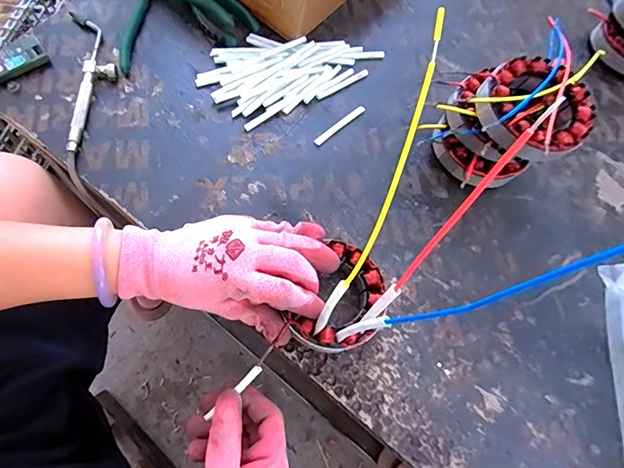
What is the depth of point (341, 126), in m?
0.42
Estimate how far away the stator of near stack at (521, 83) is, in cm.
34.3
